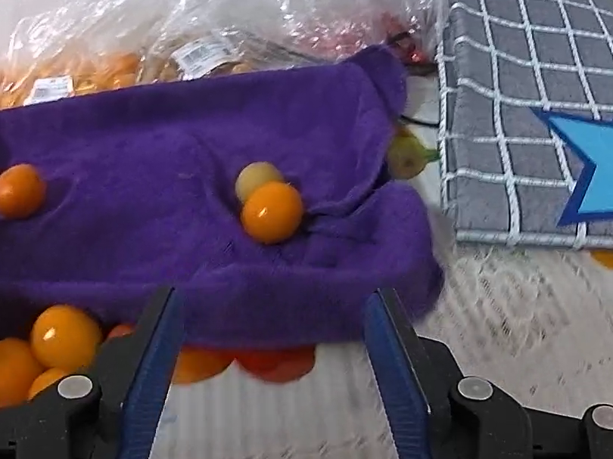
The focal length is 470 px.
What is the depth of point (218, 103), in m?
0.358
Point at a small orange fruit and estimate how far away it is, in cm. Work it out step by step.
Location: (273, 209)
Opposite edges: (258, 241), (287, 183)
Size in the image = sqrt((287 - 258)**2 + (241 - 183)**2) = 65 px
Real size ~ 3.4 cm
Distance = focal length * real size / size in the image = 470 * 3.4 / 65 = 24.6 cm
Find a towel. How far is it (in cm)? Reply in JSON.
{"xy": [139, 168], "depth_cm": 32.8}
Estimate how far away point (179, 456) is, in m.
0.168
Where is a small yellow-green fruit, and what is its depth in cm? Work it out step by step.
Location: (256, 175)
Opposite edges: (235, 189), (275, 167)
Size in the image = sqrt((275 - 235)**2 + (189 - 167)**2) = 46 px
Real size ~ 2.7 cm
Distance = focal length * real size / size in the image = 470 * 2.7 / 46 = 27.6 cm
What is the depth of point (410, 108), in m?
0.353
